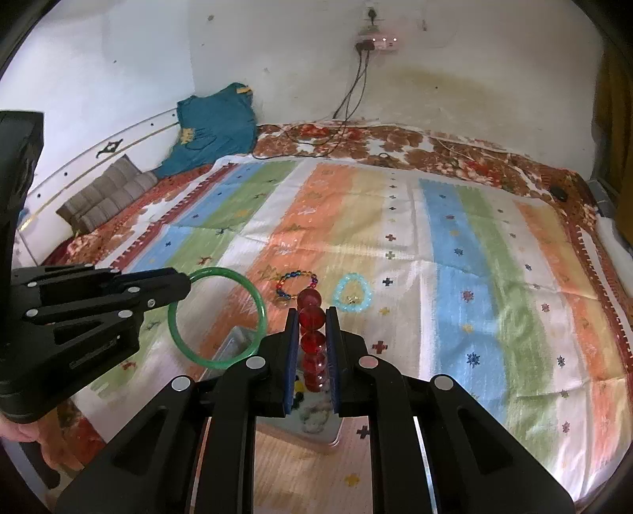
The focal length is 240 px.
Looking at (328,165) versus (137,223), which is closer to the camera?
(137,223)

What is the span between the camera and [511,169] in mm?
656

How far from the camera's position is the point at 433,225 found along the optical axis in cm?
47.8

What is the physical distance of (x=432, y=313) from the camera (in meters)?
0.32

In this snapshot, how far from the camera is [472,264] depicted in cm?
38.7

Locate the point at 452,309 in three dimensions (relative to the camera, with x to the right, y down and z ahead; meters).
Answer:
(0.207, 0.077, 0.323)

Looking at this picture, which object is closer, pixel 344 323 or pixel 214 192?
pixel 344 323

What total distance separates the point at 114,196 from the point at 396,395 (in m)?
0.94

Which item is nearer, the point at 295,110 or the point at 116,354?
the point at 116,354

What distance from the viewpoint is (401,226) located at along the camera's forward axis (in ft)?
1.56

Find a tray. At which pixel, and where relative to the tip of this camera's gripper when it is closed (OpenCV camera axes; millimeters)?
[237,336], offset (-89, 51, 124)

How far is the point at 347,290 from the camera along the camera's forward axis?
0.37 m

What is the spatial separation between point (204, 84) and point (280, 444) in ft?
4.87

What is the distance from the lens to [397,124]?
86.2 cm

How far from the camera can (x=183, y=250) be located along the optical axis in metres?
0.45

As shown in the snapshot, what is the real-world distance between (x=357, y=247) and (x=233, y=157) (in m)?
0.66

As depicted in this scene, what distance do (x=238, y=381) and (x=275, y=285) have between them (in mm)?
319

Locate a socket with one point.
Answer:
(378, 42)

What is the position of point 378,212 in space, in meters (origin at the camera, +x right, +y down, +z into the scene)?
(0.138, -0.102, 0.518)
